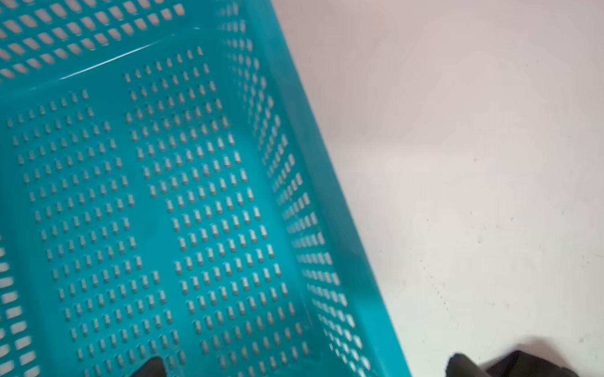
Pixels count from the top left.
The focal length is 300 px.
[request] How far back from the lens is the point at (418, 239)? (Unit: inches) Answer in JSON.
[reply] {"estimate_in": 10}
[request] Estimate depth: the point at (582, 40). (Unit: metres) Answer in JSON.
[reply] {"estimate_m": 0.28}
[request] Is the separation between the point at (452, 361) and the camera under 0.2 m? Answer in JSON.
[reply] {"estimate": true}
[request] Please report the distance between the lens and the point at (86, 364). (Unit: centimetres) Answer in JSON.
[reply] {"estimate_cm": 22}
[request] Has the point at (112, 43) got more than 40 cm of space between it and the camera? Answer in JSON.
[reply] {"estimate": false}
